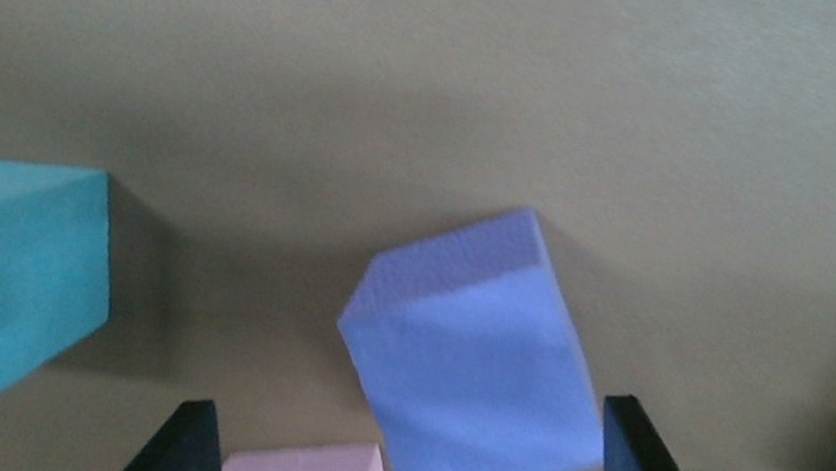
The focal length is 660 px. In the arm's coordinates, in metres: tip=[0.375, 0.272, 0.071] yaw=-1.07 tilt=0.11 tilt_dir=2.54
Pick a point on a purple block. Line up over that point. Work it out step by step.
Purple block: at (457, 329)
Where the gripper would land: (415, 399)
Gap right in the image: about 0.011 m
Gap up in the image: about 0.018 m
Image right, in the arm's axes = (cos(yaw), sin(yaw)) = (cos(-1.07), sin(-1.07)) = (0.480, -0.877)
Image up, in the arm's axes = (-sin(yaw), cos(yaw)) = (0.877, 0.480)
Move = gap right * image right + gap up * image up = 0.011 * (0.480, -0.877) + 0.018 * (0.877, 0.480) = (0.021, -0.001) m
Target = tip + move = (0.375, 0.272) + (0.021, -0.001) = (0.396, 0.271) m
Length of the move = sqrt(0.021^2 + (-0.001)^2) = 0.021 m
Lined up already (within 0.02 m)? 0.021 >= 0.02, so no
